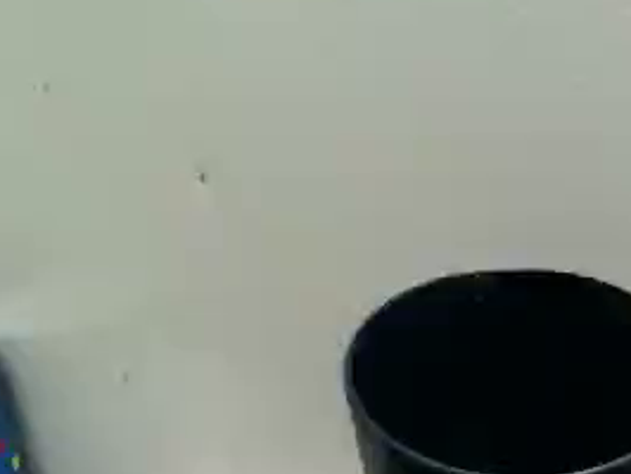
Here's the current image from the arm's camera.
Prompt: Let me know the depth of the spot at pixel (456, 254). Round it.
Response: ~21 centimeters

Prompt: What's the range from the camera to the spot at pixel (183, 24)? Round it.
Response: ~27 centimeters

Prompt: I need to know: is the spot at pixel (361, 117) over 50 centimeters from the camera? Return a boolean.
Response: false

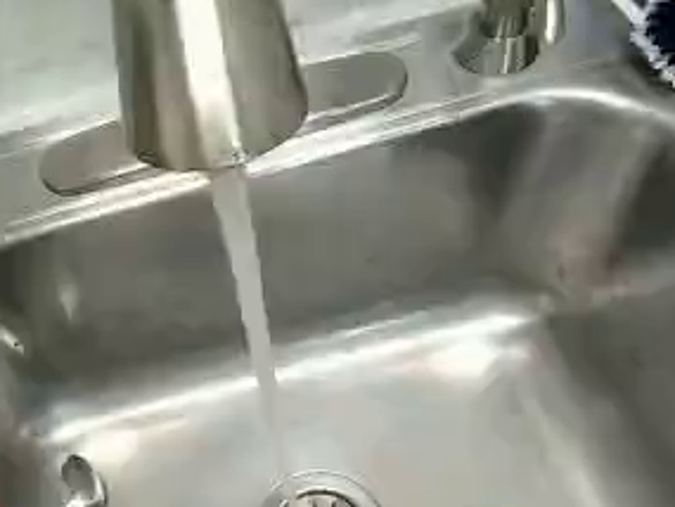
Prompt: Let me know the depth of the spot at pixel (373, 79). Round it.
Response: ~44 centimeters

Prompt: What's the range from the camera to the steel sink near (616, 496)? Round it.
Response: ~45 centimeters

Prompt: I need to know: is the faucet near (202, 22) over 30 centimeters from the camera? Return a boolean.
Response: false

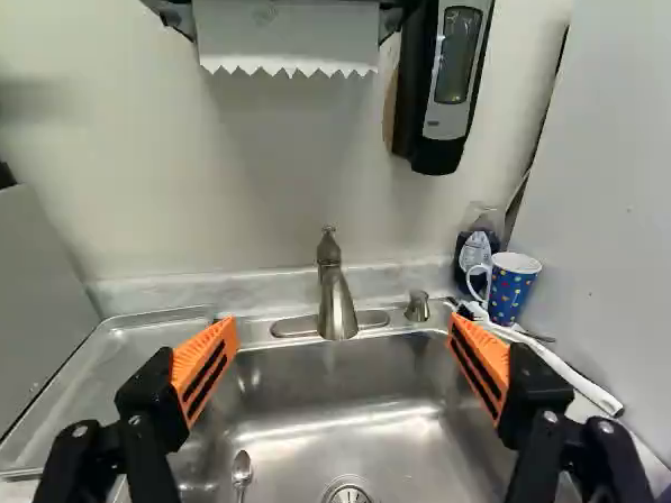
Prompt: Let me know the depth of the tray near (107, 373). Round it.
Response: ~48 centimeters

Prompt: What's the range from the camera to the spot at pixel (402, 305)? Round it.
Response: ~64 centimeters

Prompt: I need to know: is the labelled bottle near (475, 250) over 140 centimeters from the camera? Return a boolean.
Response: false

